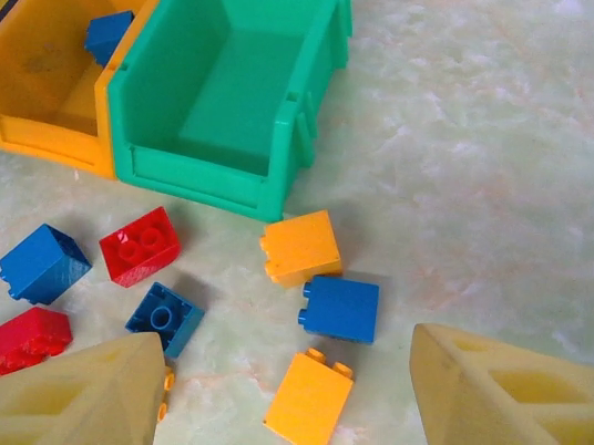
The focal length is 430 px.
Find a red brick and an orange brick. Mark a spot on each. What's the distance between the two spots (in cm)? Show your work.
Red brick: at (142, 245), depth ≈ 28.3 cm
Orange brick: at (308, 395), depth ≈ 21.1 cm
Gap in the image plane ≈ 12.2 cm
Depth gap = 28.3 - 21.1 = 7.2 cm
Total distance = sqrt(gap in the image plane^2 + depth gap^2) = sqrt(12.2^2 + 7.2^2) = 14.2 cm
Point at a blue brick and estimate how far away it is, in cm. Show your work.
Pixel: (342, 309)
Edge pixels: (307, 302), (377, 315)
Apparent size = sqrt((377 - 307)^2 + (315 - 302)^2) = 71 px
True size ≈ 3.9 cm
Distance = focal length * true size / apparent size = 430 * 3.9 / 71 = 23.6 cm
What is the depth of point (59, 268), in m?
0.28
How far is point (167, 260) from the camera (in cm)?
28.1
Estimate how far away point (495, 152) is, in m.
0.28
